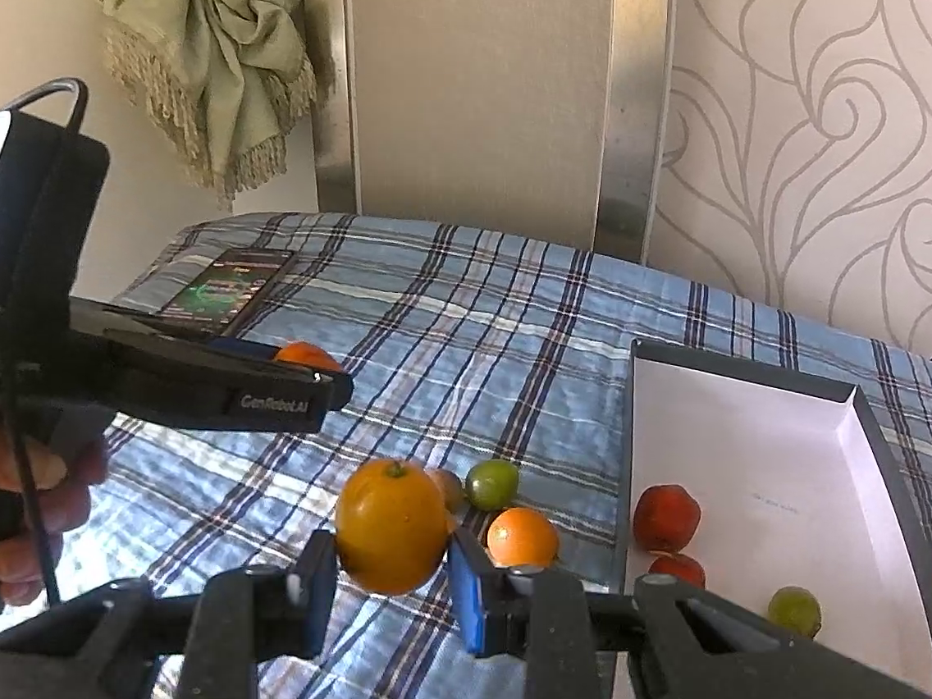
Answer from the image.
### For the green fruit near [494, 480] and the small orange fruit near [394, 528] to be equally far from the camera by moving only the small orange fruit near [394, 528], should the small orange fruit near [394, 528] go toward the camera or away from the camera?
Away from the camera

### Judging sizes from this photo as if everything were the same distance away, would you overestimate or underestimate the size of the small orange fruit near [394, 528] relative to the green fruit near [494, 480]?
Overestimate

